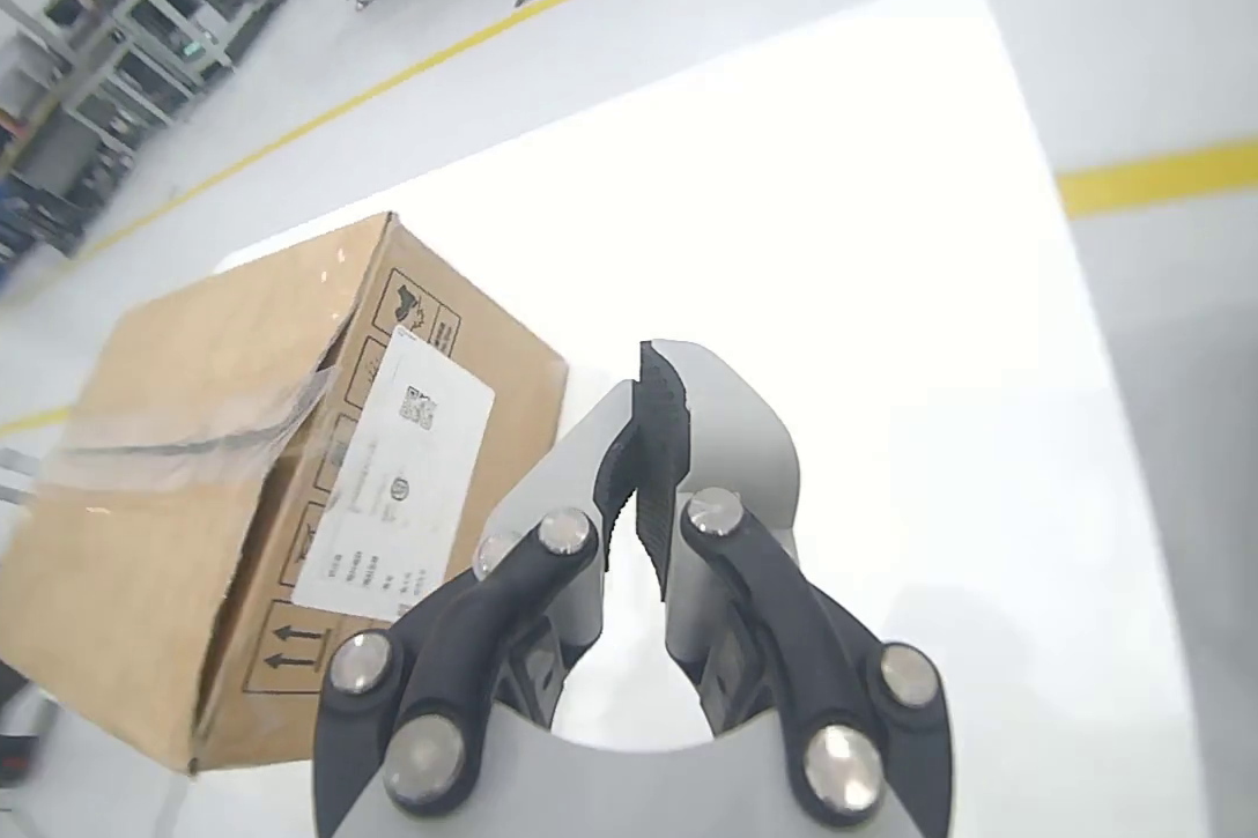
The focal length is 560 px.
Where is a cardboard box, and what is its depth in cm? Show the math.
Location: (141, 594)
Endpoints: (97, 723), (428, 251)
Size in pixels = √((428 - 97)² + (723 - 251)²) = 576 px
Real size ≈ 23.8 cm
Distance = focal length · real size / size in pixels = 560 · 23.8 / 576 = 23.1 cm
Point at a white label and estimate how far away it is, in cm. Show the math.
Location: (387, 526)
Endpoints: (356, 614), (451, 361)
Size in pixels = √((451 - 356)² + (614 - 361)²) = 270 px
Real size ≈ 12.5 cm
Distance = focal length · real size / size in pixels = 560 · 12.5 / 270 = 25.9 cm
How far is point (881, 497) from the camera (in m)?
0.265
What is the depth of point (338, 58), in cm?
296.2
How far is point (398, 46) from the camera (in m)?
2.638
